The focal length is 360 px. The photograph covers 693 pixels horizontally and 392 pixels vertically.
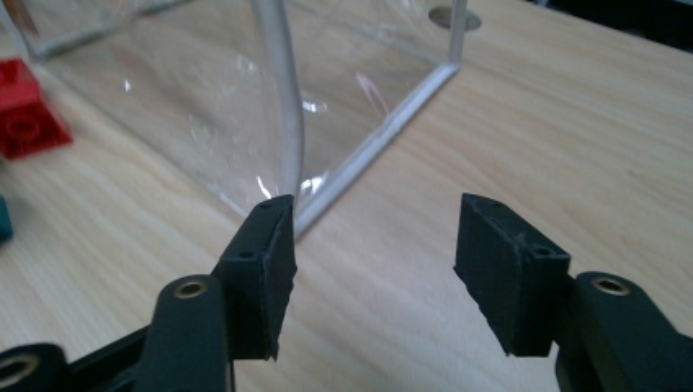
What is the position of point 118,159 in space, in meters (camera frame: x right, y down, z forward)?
(-0.130, -0.021, 0.202)

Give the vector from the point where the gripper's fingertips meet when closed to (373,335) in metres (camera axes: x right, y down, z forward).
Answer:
(0.003, 0.052, 0.037)

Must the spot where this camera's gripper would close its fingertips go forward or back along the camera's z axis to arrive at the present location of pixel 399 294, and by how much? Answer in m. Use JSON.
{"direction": "forward", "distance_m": 0.049}

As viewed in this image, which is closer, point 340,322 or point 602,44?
point 340,322

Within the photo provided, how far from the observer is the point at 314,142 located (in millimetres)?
218

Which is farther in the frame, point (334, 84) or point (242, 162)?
point (334, 84)

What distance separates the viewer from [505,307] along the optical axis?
7.6 cm

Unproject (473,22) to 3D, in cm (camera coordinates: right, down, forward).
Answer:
(11.9, -16.2, 33.0)

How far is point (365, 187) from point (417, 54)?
0.15m

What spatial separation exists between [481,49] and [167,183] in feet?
0.87

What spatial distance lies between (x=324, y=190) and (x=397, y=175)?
0.04m

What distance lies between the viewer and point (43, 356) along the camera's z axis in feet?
0.18

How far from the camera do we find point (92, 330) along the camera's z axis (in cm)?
14.4

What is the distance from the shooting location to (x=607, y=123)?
0.25 meters

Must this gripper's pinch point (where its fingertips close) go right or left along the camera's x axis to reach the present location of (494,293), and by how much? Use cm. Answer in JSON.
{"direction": "right", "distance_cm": 2.5}

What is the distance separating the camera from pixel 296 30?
301mm

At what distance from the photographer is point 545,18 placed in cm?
34.3

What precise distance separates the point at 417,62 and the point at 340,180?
0.14 m

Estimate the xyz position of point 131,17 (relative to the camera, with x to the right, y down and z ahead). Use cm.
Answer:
(-18.1, -15.2, 29.9)

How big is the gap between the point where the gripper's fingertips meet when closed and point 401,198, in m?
0.09

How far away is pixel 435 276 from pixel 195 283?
125 mm

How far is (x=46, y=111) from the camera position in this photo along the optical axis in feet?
0.63

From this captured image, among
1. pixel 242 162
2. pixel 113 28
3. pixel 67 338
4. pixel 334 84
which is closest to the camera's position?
pixel 67 338

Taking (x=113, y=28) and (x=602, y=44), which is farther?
(x=602, y=44)

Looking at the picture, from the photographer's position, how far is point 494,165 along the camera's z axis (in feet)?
0.71

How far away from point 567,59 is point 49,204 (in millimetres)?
378

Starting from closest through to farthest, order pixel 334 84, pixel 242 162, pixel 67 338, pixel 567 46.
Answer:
1. pixel 67 338
2. pixel 242 162
3. pixel 334 84
4. pixel 567 46
